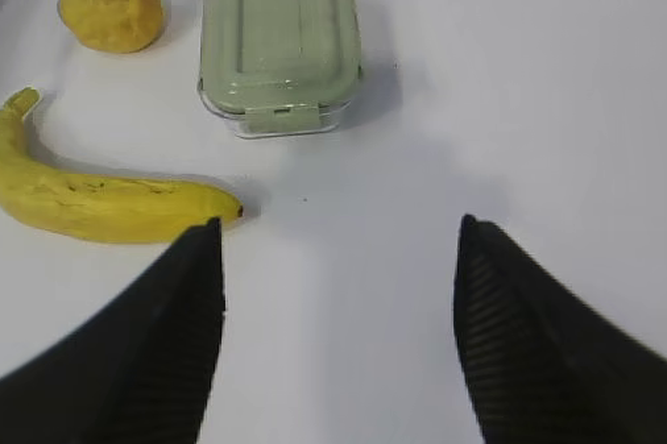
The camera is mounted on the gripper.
<question>How far forward until the jaws are level with the banana? Tell me briefly.</question>
<answer>The banana lies ahead of the gripper tips, along the gripper axis, by 23.8 cm.</answer>
<question>How far are the pincers' tips from the pear? Tell me briefly.</question>
<answer>The pear sits 40.0 cm from the gripper's fingertips.</answer>
<question>which way to nudge the arm for the banana, left or right
Tell me briefly.</question>
<answer>The side of the gripper that the banana is on is the left.</answer>
